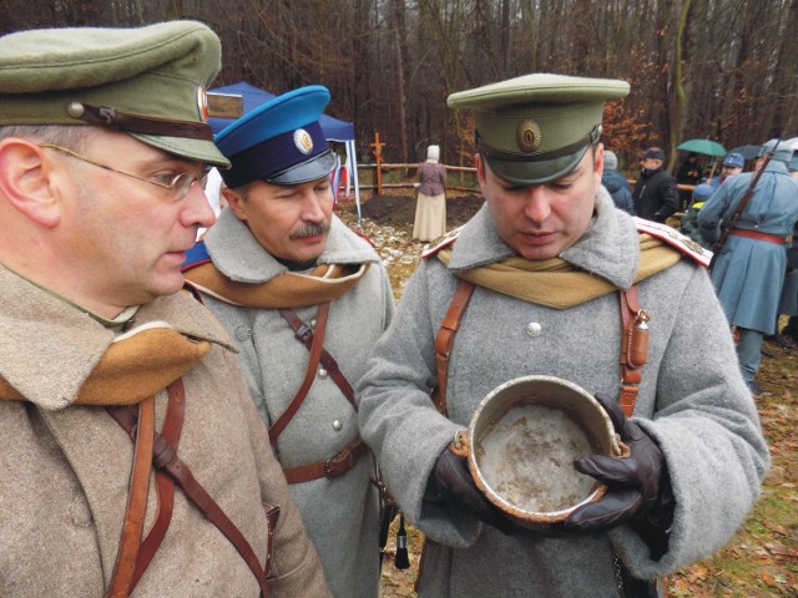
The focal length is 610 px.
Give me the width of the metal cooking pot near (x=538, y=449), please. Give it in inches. ~7.6 in.
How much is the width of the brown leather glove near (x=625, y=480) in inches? ~4.6 in.
